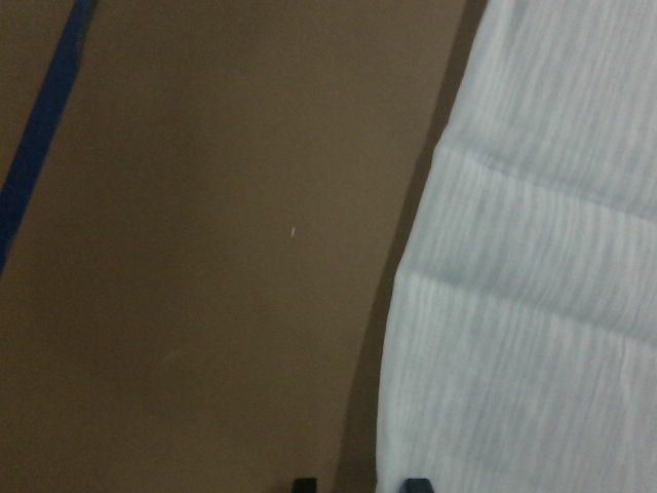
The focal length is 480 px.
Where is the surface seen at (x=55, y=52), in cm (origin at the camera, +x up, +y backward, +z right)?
(6.7, -16.2, -9.3)

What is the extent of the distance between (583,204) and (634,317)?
4.2 cm

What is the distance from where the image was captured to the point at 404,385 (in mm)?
157

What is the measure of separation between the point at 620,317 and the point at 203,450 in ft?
0.480

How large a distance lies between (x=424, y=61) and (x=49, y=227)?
139 millimetres

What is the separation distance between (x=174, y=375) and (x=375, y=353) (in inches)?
2.62

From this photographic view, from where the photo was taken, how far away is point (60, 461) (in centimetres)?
15.4

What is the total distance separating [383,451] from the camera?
15.6 cm

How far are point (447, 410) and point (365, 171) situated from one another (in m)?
0.084

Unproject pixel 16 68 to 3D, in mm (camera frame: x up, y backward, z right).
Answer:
(61, -161, -106)

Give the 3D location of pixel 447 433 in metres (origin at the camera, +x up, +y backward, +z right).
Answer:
(-0.061, -0.157, 0.039)

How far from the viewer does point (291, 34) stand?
165mm

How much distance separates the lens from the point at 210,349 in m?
0.158

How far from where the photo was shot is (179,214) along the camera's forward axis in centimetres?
16.0

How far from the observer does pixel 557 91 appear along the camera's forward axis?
166 mm

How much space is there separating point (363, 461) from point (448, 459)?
0.028 metres

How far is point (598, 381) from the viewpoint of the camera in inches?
6.31

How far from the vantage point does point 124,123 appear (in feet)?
0.529
